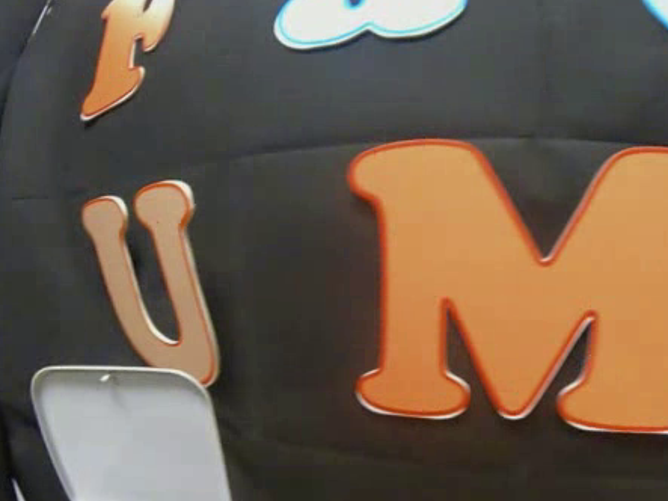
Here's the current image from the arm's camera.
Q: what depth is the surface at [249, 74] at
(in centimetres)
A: 54.8
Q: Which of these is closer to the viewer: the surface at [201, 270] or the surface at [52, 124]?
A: surface at [201, 270]
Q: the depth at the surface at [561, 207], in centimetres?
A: 40.0
